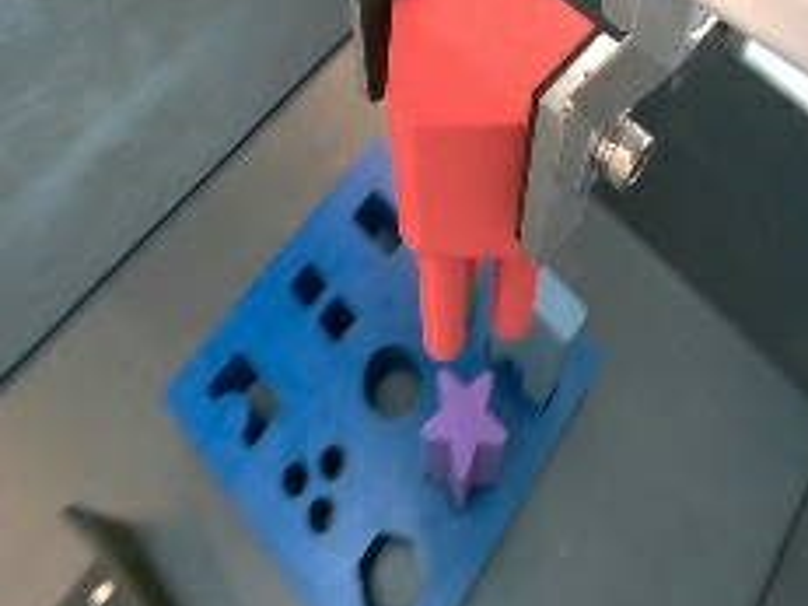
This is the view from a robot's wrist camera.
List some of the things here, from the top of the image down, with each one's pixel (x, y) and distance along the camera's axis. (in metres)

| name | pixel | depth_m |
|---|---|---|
| light blue block | [540, 359] | 0.334 |
| purple star block | [463, 443] | 0.277 |

